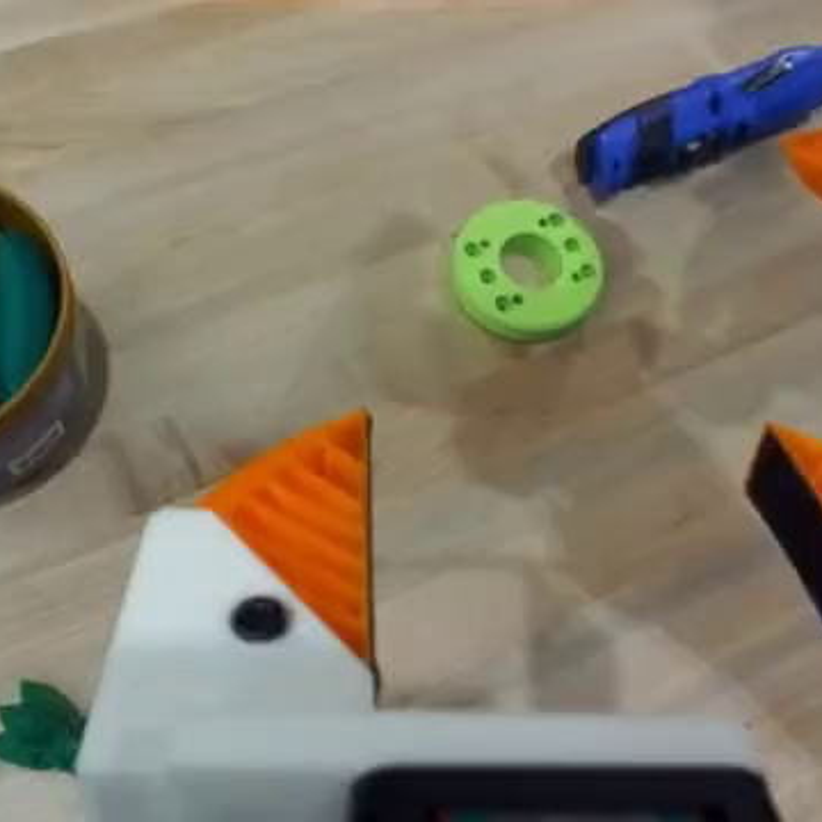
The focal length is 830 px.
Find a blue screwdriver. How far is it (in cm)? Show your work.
Location: (738, 106)
Edges: (701, 79), (731, 150)
Apparent size = sqrt((731 - 701)^2 + (150 - 79)^2) = 77 px
Actual size: about 4.9 cm
Depth = focal length * actual size / apparent size = 830 * 4.9 / 77 = 52.8 cm
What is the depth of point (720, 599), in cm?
44.3
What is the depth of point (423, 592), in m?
0.428
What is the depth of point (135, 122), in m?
0.519
